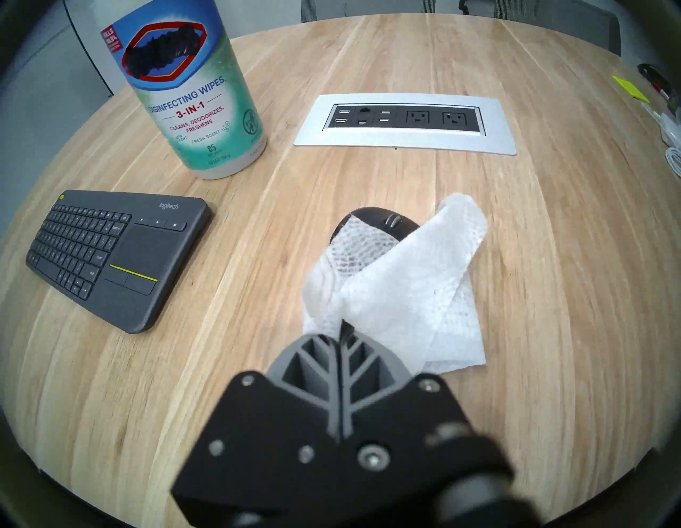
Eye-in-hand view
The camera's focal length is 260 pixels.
The mouse located at [386, 221] has a depth from the camera of 201 millimeters.
The keyboard located at [118, 254] is more remote from the camera than the disinfecting wipe located at [402, 291] by 87 millimeters.
Of the surface at [322, 80] and the surface at [246, 178], the camera is farther from the surface at [322, 80].
The depth at the table located at [552, 294] is 168 millimeters.
distance from the mouse located at [386, 221] to the table located at [552, 294] is roughly 135 millimeters
The keyboard located at [118, 254] and the disinfecting wipe located at [402, 291] sit about 272 millimeters from each other.
